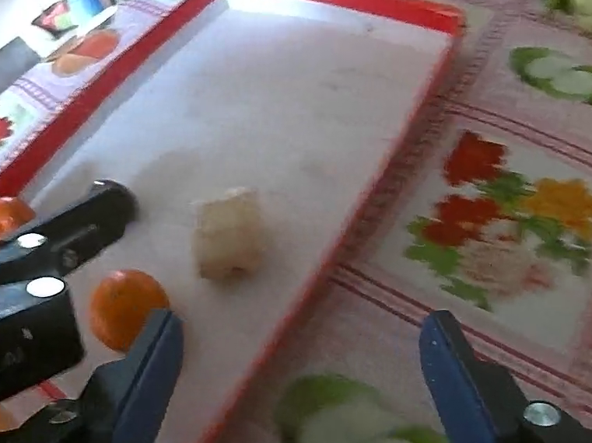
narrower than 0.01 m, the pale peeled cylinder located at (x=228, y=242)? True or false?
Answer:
false
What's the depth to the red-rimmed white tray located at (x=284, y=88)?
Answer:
0.29 m
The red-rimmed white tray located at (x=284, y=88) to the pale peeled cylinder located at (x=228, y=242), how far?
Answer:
0.13 m
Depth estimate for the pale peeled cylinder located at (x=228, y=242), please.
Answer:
0.20 m
